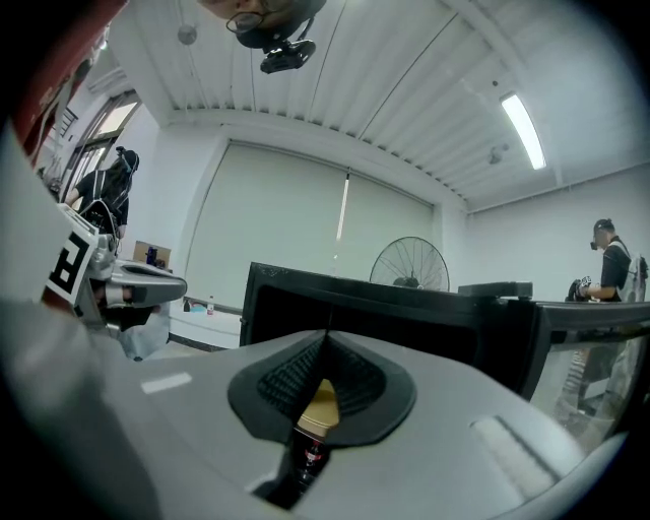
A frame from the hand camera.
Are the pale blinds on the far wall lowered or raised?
Lowered

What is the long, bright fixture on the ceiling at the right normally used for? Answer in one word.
Lighting

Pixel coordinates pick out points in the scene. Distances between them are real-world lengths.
what is distance between the point at (246,223) and the point at (286,171)
Tell me briefly.
Just about 2.9 ft.

How far apart are the point seen at (386,311) and the point at (351,193) in real space, point to point? Answer in a sentence.
My estimate is 7.1 ft.

Give me the direct distance from the point at (334,112) to the point at (198,264). Tell me briefly.
Roughly 8.0 ft.

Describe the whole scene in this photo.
A wide fisheye view shows a white room with a ribbed ceiling, pale blinds and a round wire-guarded fan at the back. In the foreground, a dark gripper is around an object with a gold-coloured top, with a black panel or screen behind it. People wearing dark tops and head-mounted gear stand at the left and right, and part of another person's head shows at the top.

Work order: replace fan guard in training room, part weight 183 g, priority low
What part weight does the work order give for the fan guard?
183 g

